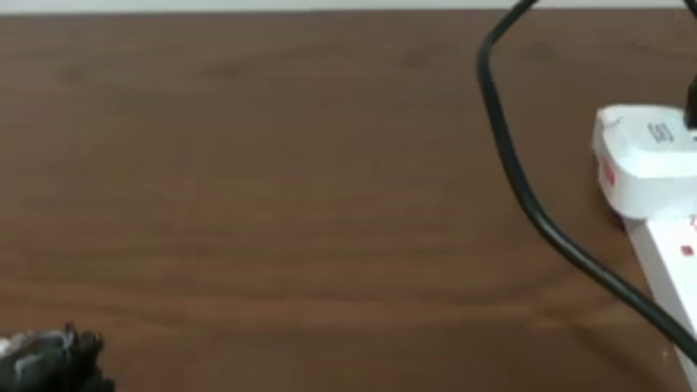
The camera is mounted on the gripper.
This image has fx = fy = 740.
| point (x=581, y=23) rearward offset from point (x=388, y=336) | 9.4 in. |
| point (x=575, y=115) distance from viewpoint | 17.9 in. |
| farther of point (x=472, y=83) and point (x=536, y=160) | Point (x=472, y=83). |
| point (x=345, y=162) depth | 17.0 in. |
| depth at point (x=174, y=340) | 13.1 in. |
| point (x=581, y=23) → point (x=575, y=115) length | 5.6 in. |
